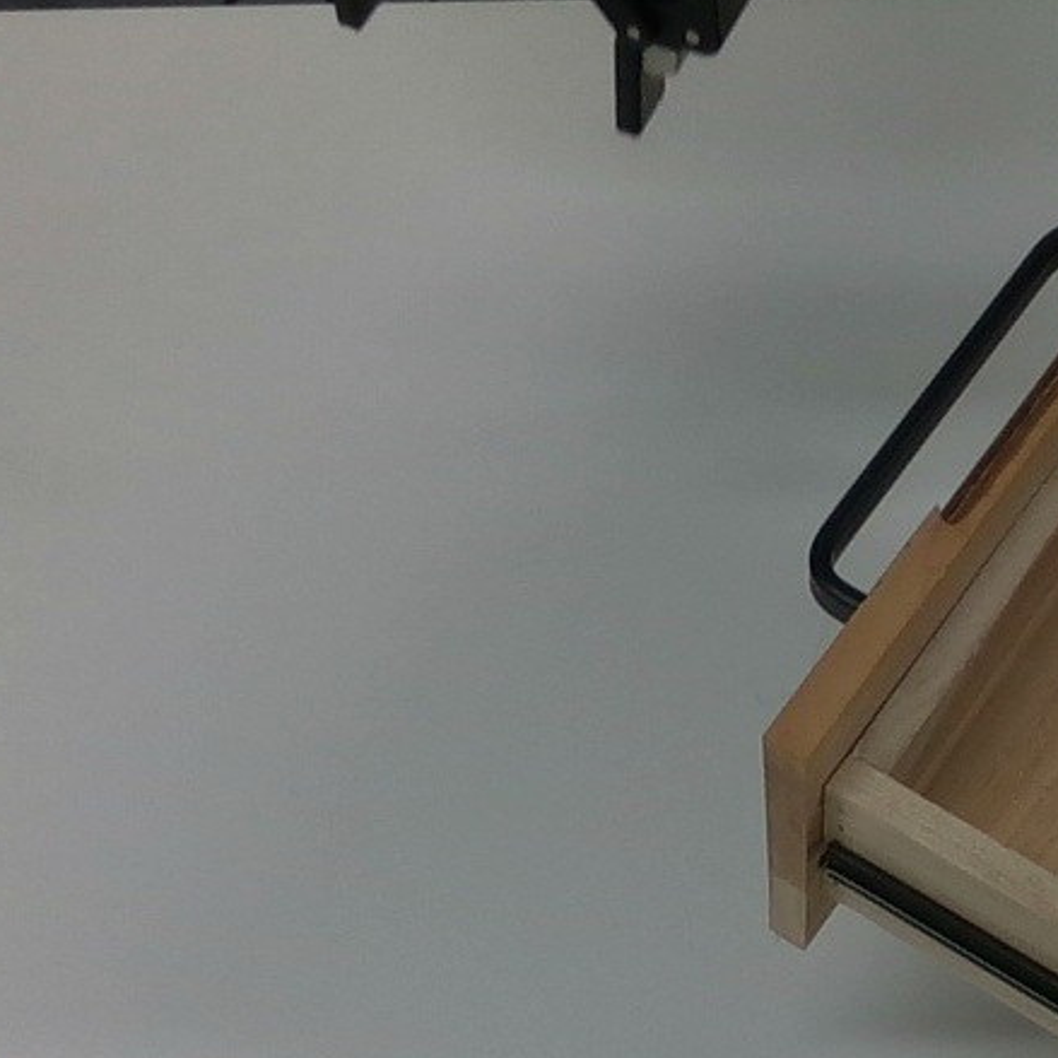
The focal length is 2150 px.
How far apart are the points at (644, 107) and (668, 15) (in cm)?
4.0
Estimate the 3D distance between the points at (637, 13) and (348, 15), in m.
0.107
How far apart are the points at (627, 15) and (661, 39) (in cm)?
1.4
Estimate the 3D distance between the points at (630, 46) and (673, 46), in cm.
1.7
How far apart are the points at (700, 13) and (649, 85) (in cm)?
4.4
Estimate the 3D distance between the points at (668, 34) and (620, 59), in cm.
1.8
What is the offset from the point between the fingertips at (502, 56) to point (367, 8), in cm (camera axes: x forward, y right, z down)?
-0.1, -4.1, -1.4
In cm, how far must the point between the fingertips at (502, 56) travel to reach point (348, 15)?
4.8
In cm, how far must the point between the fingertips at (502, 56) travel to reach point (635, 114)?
5.1
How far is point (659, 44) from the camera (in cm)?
61.3
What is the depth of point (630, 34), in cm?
60.7
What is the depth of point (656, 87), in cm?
62.9
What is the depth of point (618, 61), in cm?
62.0
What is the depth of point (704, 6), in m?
0.587
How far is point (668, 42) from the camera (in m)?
0.611
